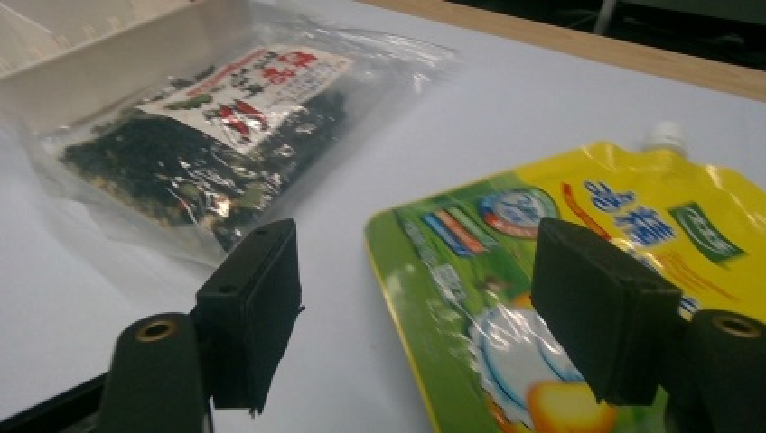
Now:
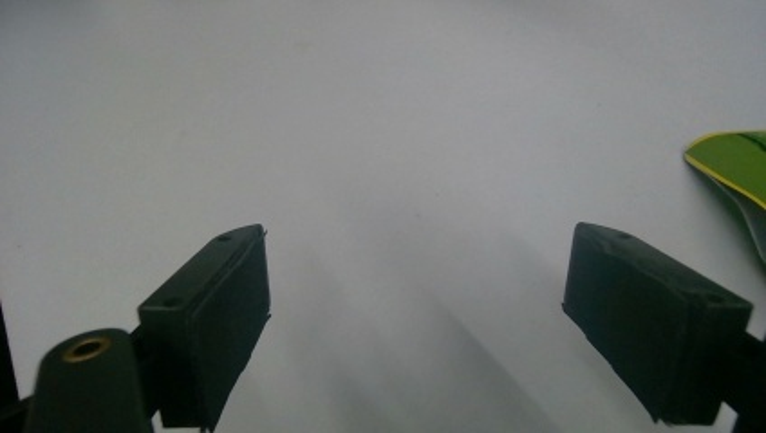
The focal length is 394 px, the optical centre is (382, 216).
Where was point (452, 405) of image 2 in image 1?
out of view
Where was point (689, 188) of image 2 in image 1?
[364, 260]
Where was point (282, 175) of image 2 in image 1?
[22, 337]
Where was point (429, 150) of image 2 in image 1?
[160, 278]
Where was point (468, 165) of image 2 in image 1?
[192, 283]
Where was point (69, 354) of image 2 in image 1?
on the gripper
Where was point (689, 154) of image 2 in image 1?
[364, 231]
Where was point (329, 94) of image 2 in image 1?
[81, 243]
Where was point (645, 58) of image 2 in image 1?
[354, 148]
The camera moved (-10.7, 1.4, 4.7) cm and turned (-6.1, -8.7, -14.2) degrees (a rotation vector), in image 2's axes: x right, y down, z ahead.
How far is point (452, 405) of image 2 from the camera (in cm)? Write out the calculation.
In image 1: out of view, so can't triangulate
Depth ≈ 11.6 cm
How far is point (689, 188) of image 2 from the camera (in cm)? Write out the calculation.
In image 1: (364, 260)
Lens distortion: small
With the camera's turn undone = (364, 260) rotated by (6.1, 8.7, 14.2) degrees = (418, 220)
Disparity in x = 418 − 689 = -271 px
Pixels from centre = 418 − 382 = 36 px
Depth = (focal length × move right − pixels from centre × move ahead) ÷ disparity = (394 × (-10.7) − 36 × 4.7) ÷ (-271) = (-4215.8 − 169.2) ÷ (-271) = -4385 ÷ (-271) = 16.2 cm
